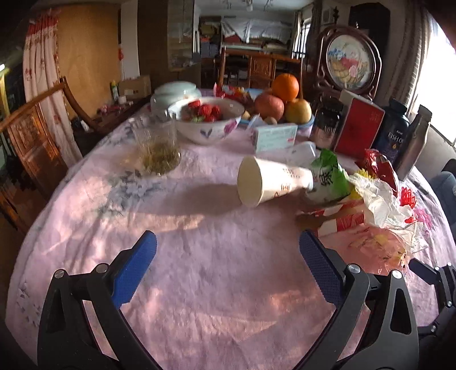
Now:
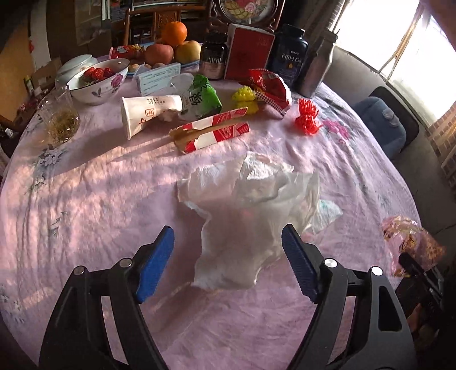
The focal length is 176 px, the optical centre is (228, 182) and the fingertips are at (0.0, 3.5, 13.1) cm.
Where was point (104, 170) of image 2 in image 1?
[212, 234]
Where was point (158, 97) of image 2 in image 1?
[292, 168]
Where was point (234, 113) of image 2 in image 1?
[357, 202]
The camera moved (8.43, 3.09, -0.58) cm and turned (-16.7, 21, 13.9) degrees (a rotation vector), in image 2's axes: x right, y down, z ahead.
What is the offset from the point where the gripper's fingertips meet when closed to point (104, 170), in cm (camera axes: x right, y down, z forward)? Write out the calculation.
Same point in image 1: (212, 234)
Lens distortion: too large to triangulate
Depth: about 19.2 cm
Right of the camera: about -16.5 cm
Down from the camera: about -1.6 cm
Offset = (right, down, depth) - fingertips = (-16.5, -1.6, 19.2) - (0.0, 3.5, 13.1) = (-16.5, -5.1, 6.1) cm
Would closing now pinch that exact spot? no
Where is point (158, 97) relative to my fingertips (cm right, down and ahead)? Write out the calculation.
Same point in image 1: (292, 168)
Lens distortion: too large to triangulate
Depth: about 20.4 cm
Right of the camera: about -9.5 cm
Down from the camera: about -11.5 cm
Offset = (right, down, depth) - fingertips = (-9.5, -11.5, 20.4) - (0.0, 3.5, 13.1) = (-9.5, -15.0, 7.3) cm
Would closing now pinch that exact spot? no
